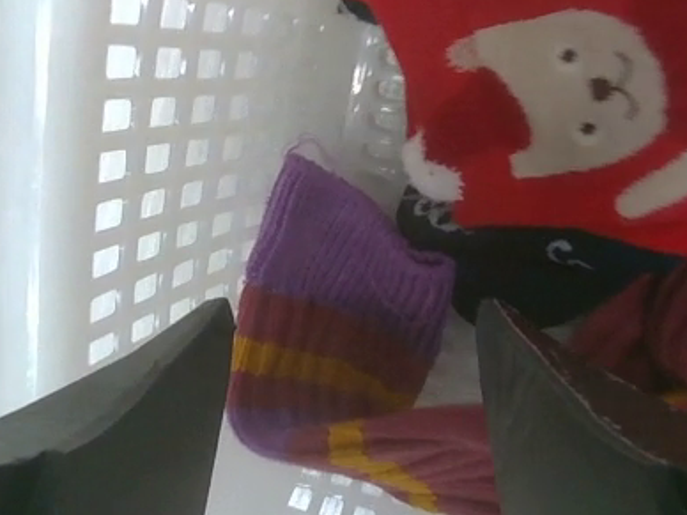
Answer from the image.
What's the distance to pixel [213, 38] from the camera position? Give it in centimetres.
15.7 centimetres
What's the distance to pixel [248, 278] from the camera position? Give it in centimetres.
20.0 centimetres
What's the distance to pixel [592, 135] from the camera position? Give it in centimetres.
15.1 centimetres
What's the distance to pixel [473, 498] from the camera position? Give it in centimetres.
20.2 centimetres
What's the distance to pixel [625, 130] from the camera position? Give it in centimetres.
14.8 centimetres
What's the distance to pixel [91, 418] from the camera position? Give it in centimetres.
8.6 centimetres
